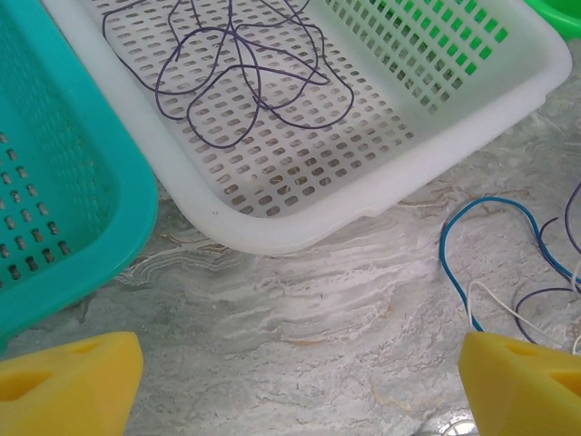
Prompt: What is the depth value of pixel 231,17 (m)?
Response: The camera is 0.317 m from pixel 231,17.

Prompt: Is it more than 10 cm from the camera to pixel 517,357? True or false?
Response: False.

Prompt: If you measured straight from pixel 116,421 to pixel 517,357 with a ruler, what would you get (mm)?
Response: 92 mm

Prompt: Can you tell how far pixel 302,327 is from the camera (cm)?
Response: Roughly 22.2 cm from the viewpoint.

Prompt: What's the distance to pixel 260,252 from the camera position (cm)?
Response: That's 12.8 cm.

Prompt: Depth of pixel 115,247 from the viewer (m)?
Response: 0.117 m or so.

